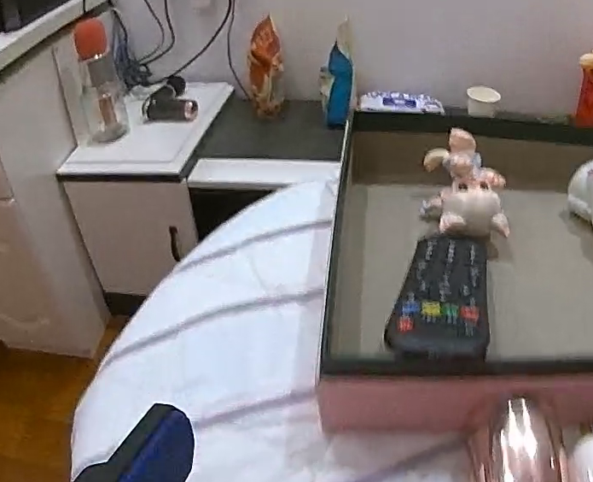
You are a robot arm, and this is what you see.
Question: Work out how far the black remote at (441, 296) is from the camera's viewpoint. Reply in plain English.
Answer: From the viewpoint of this photo, the black remote at (441, 296) is 24.4 centimeters away.

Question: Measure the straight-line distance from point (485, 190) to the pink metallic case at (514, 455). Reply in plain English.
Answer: The distance from point (485, 190) to the pink metallic case at (514, 455) is 18.9 centimeters.

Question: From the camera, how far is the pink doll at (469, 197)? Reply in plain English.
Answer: The estimated depth of the pink doll at (469, 197) from the camera is 33.0 centimeters.

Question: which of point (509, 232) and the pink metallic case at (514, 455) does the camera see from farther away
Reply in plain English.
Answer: Looking at point (509, 232) and the pink metallic case at (514, 455), the one further back is point (509, 232).

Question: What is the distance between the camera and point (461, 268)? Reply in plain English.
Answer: From where the picture was taken, point (461, 268) is about 27.8 centimeters away.

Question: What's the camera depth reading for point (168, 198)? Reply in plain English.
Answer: The z-distance from the camera to point (168, 198) is 103.2 centimeters.

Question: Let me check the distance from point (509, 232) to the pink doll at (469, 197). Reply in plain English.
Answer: As the crow flies, point (509, 232) to the pink doll at (469, 197) is 3.6 centimeters.

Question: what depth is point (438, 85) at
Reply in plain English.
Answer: Measured from the camera, point (438, 85) is 118.4 centimeters away.

